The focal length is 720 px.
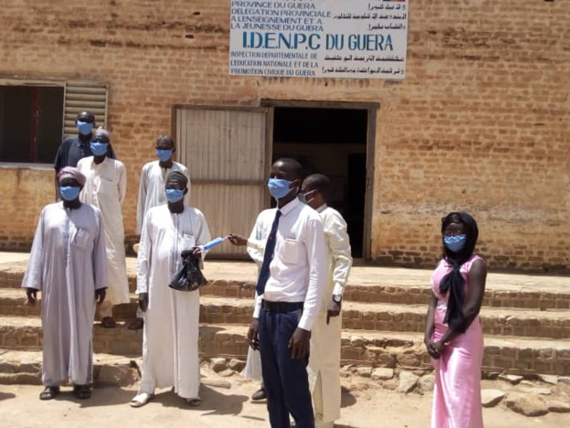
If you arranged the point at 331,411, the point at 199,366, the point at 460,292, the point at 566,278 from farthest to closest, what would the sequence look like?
1. the point at 566,278
2. the point at 199,366
3. the point at 331,411
4. the point at 460,292

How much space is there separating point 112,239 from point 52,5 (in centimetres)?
441

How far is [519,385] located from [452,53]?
15.3 ft

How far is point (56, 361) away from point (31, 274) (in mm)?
684

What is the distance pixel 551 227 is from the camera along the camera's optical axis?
9.23 meters

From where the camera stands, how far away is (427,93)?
9.21 meters

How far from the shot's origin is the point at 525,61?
920 cm

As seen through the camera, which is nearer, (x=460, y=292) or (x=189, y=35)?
(x=460, y=292)

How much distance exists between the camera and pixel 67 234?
17.7 ft

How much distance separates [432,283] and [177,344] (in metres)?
2.09

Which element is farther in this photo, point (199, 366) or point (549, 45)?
point (549, 45)

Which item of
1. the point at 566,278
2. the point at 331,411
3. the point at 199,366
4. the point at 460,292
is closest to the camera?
the point at 460,292

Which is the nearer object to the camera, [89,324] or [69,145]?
[89,324]

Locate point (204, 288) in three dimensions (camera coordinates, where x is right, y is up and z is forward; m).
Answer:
(-0.81, -0.75, 7.29)

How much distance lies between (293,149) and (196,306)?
9.69m

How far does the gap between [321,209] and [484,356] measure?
7.46 feet

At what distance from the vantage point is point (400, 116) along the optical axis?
923cm

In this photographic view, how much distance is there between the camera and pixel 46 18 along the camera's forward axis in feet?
30.3

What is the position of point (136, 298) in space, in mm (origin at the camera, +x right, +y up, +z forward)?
(-1396, -792, 6800)

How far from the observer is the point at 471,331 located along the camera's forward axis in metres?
4.04

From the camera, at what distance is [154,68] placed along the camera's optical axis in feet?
30.3

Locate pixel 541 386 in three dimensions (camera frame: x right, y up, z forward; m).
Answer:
(2.16, -1.45, 6.08)

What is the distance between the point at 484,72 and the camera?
920 cm
